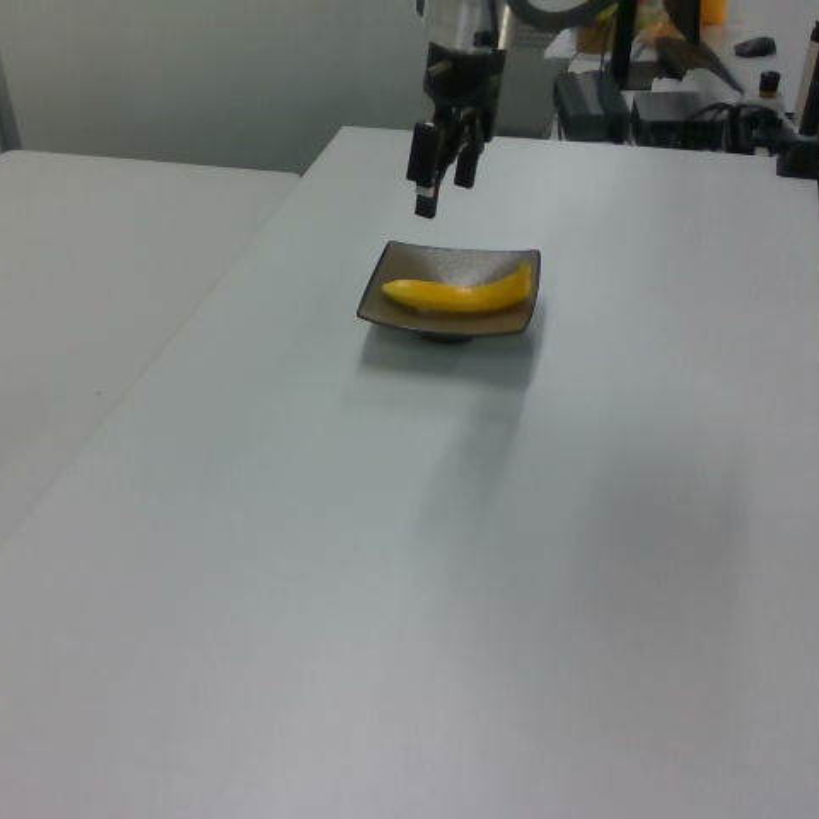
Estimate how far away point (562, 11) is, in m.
0.846
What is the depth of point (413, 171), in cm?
103.7
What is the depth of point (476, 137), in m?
1.084
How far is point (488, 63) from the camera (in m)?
0.993
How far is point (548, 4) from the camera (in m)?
0.844
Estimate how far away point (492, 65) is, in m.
0.996
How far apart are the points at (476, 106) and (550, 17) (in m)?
0.166
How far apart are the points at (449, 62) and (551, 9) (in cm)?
17.4
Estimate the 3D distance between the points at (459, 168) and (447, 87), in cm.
14.1
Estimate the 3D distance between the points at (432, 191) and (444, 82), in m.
0.108
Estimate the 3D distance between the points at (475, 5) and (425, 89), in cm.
10.4
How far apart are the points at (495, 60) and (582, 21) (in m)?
0.150
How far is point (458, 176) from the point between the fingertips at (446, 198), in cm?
4.4
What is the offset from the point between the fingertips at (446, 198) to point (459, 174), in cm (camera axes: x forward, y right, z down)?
2.5, 1.9, -3.1
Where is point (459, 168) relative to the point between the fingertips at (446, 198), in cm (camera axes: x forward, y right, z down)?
2.1, 1.8, -3.8
